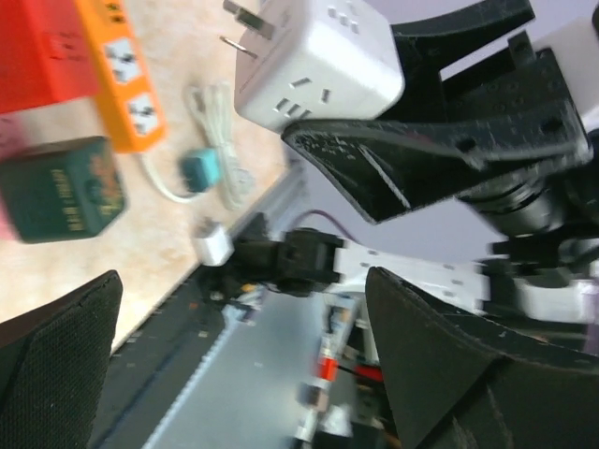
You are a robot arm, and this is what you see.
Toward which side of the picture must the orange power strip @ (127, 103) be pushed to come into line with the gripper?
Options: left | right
right
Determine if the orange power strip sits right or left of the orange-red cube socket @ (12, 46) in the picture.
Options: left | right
right
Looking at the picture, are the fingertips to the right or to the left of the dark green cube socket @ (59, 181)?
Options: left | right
right
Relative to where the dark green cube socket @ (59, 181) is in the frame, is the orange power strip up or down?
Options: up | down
up
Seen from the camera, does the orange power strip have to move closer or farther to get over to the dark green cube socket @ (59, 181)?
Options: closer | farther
closer
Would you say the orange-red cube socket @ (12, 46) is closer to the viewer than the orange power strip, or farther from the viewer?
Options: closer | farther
closer
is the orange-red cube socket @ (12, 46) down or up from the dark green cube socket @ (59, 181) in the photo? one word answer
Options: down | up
up
